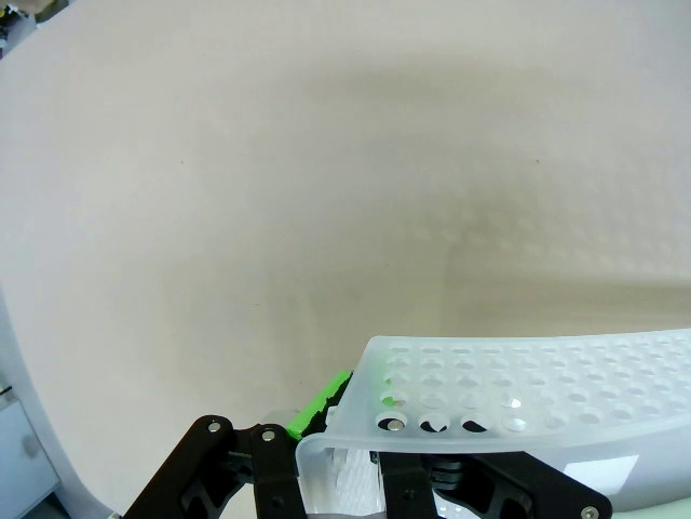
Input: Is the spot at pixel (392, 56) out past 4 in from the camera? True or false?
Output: true
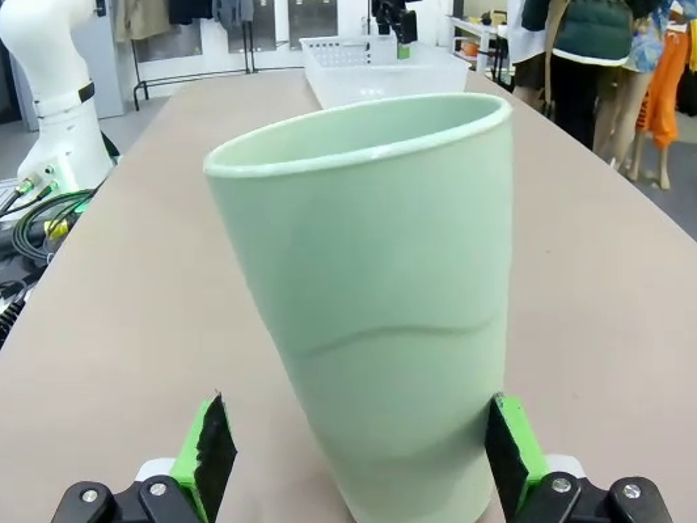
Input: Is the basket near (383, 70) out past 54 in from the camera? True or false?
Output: false
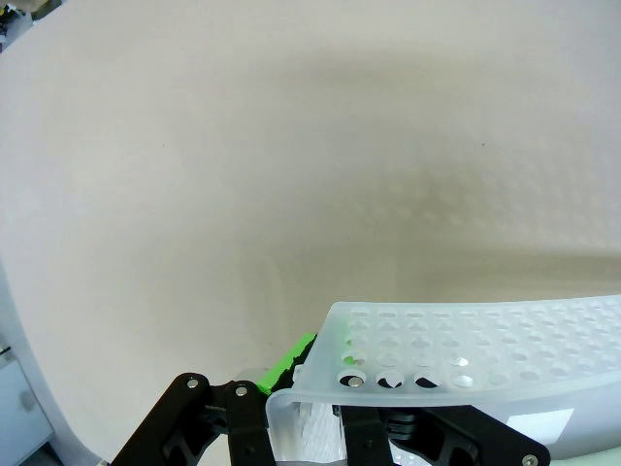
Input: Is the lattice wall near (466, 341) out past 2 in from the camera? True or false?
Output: true
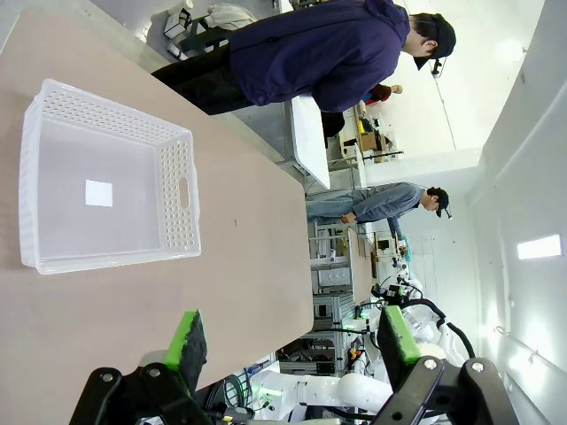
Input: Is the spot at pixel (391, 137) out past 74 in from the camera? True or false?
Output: true
